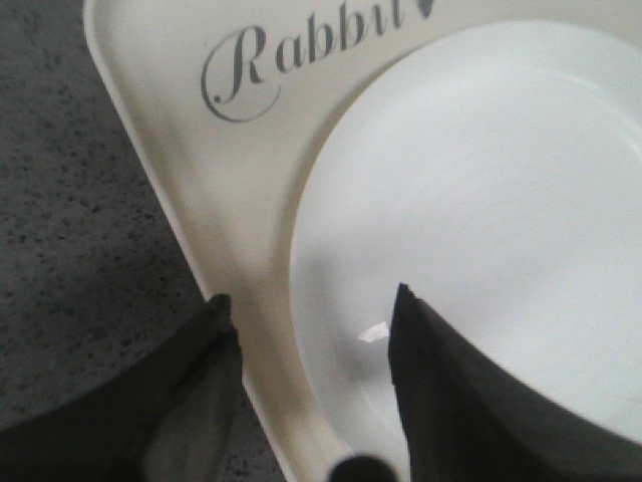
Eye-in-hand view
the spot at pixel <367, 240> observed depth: 7.3 inches
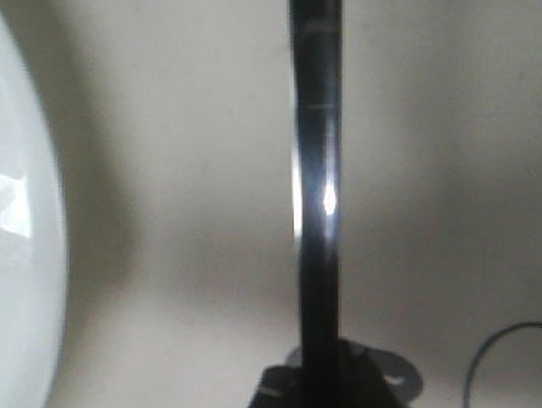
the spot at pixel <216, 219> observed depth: 6.5 inches
